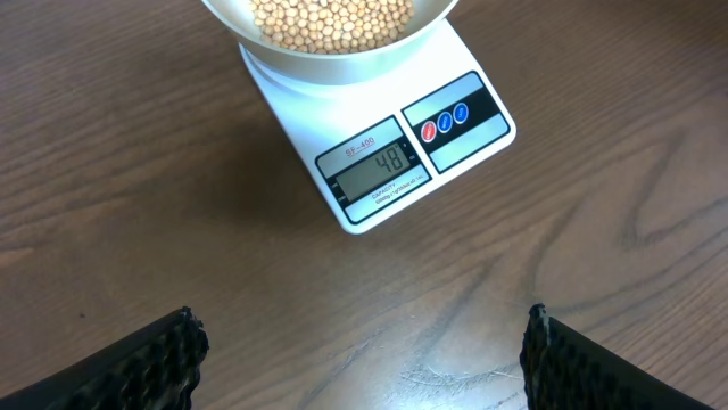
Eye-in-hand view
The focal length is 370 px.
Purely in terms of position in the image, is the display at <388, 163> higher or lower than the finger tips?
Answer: Higher
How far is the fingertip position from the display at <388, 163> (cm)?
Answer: 18.6 cm
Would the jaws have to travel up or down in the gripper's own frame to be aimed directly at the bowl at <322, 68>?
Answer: Up
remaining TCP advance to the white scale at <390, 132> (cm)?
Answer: 19.6 cm
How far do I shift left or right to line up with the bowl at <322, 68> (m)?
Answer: Left 0.025 m
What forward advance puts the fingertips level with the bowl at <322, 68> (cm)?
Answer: 14.8 cm
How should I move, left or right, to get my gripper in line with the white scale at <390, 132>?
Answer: Right
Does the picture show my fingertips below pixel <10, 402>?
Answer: No
